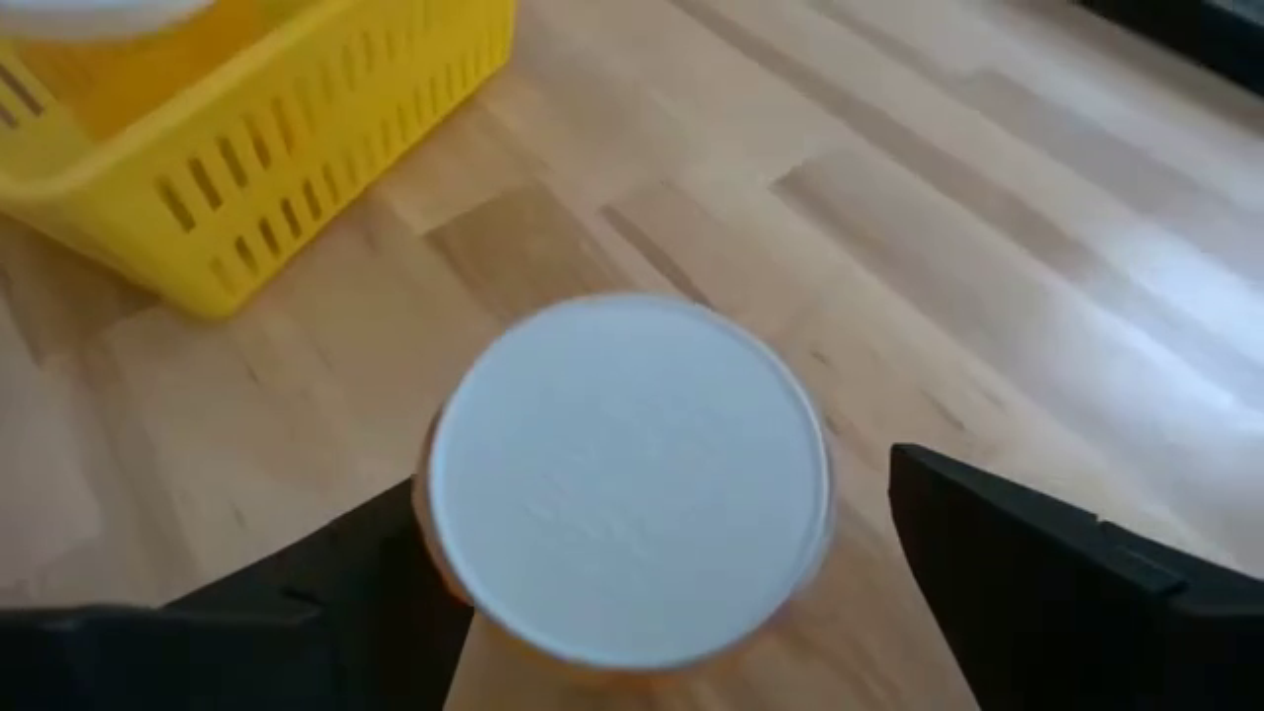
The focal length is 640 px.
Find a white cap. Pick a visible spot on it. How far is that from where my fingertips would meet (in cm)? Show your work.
Where the fingertips would meet: at (706, 467), depth ≈ 10.9 cm
White cap: at (629, 467), depth ≈ 6.9 cm
Forward = object depth − fingertip depth = 6.9 − 10.9 = -4.0 cm
Right of the fingertips ≈ -1.2 cm
Down from the fingertips ≈ -0.7 cm
Total distance = √(forward² + right² + down²) = √((-4.0)² + (-1.2)² + (-0.7)²) = 4.2 cm
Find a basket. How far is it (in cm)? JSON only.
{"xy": [190, 200], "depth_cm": 12.1}
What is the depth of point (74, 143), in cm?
17.9
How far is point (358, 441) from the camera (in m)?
0.140
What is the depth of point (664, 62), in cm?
22.2
